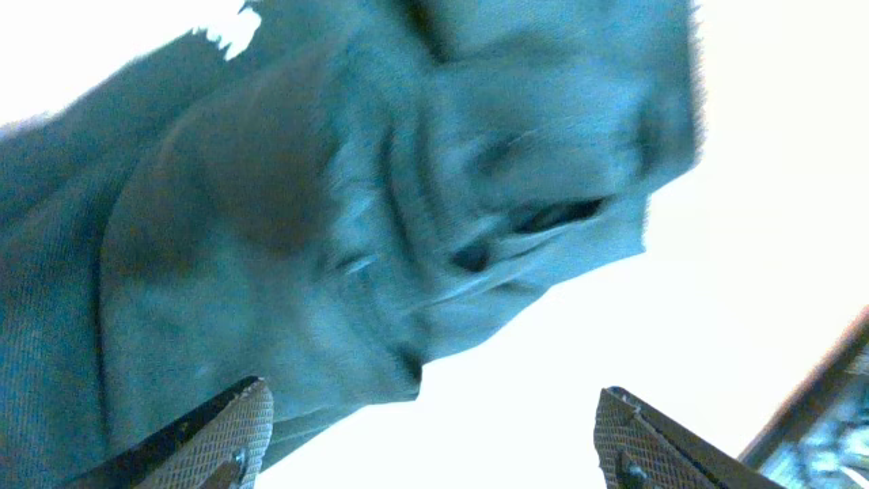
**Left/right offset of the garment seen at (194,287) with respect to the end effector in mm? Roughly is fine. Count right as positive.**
-87

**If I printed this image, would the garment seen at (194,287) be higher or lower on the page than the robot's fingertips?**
higher

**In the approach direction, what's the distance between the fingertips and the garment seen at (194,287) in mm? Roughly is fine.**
67

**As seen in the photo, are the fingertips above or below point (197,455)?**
above

